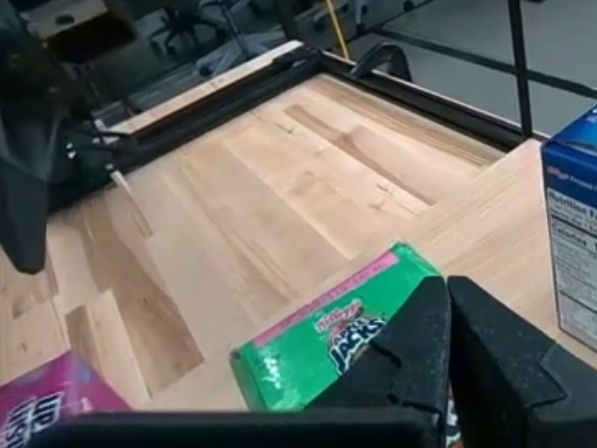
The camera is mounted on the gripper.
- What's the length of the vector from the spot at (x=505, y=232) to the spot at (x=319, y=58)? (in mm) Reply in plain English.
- Between the spot at (x=505, y=232) and the spot at (x=319, y=58), the distance is 531 mm.
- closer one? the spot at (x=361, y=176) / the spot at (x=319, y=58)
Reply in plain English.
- Between the spot at (x=361, y=176) and the spot at (x=319, y=58), the one closer to the camera is the spot at (x=361, y=176).
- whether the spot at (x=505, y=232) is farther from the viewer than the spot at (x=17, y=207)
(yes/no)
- Yes
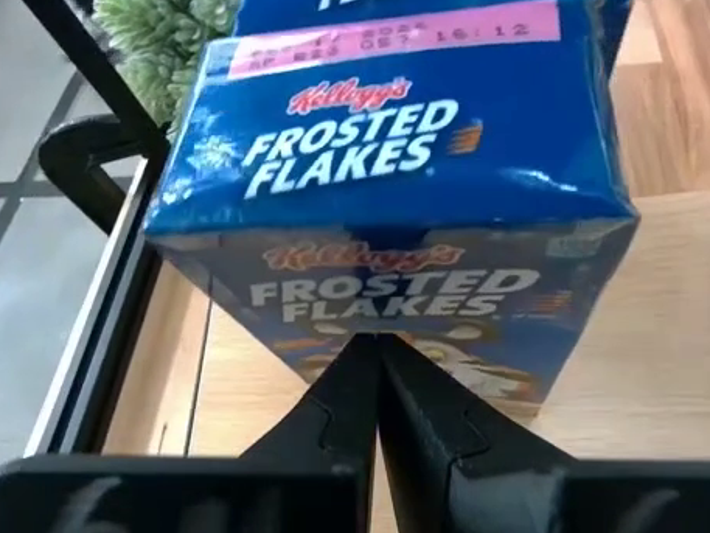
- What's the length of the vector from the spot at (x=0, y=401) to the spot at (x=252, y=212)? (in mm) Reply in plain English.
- Between the spot at (x=0, y=401) and the spot at (x=252, y=212), the distance is 1494 mm.
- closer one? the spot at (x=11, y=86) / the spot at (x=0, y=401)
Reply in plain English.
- Between the spot at (x=11, y=86) and the spot at (x=0, y=401), the one closer to the camera is the spot at (x=0, y=401).
